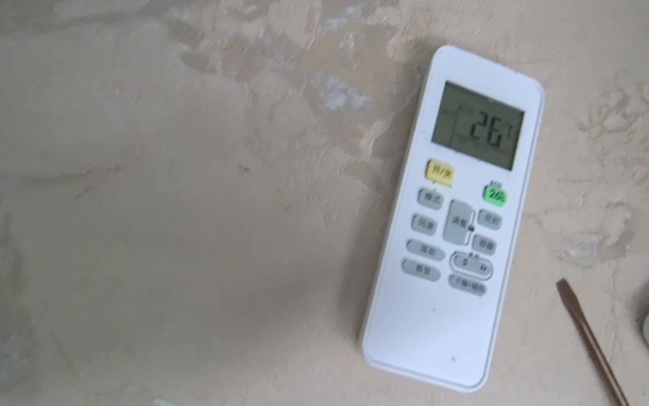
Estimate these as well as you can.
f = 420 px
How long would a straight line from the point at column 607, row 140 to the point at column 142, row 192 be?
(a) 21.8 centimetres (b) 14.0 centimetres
(a) 21.8 centimetres

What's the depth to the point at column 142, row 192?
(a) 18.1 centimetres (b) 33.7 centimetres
(a) 18.1 centimetres

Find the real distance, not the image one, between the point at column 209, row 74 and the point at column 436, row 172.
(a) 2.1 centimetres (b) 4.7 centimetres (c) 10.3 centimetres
(c) 10.3 centimetres

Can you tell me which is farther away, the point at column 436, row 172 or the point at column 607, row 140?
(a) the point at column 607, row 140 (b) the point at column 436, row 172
(a) the point at column 607, row 140

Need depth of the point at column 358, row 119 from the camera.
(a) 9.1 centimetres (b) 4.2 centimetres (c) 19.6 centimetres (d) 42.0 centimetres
(c) 19.6 centimetres

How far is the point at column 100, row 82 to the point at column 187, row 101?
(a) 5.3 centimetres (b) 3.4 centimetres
(b) 3.4 centimetres

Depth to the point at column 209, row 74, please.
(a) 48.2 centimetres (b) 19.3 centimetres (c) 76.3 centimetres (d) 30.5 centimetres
(b) 19.3 centimetres

